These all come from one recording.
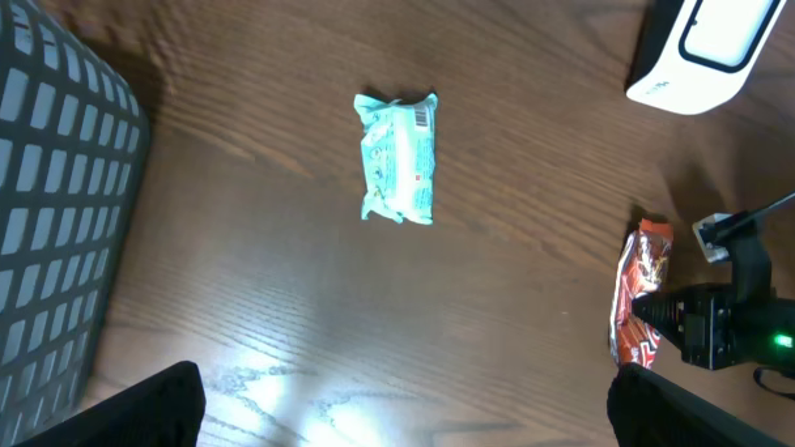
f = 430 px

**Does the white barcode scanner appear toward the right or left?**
right

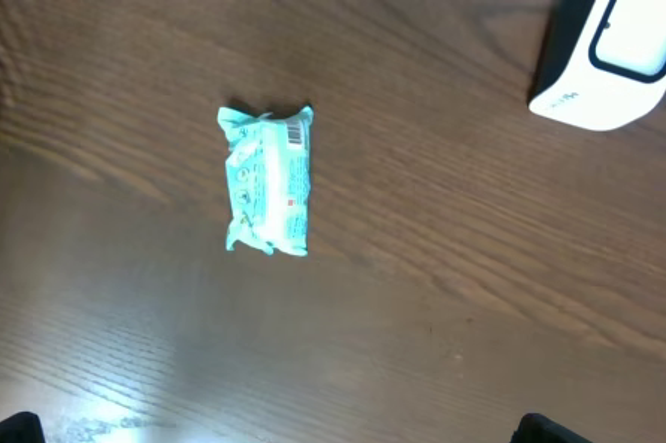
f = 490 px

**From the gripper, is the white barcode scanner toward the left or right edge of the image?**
right

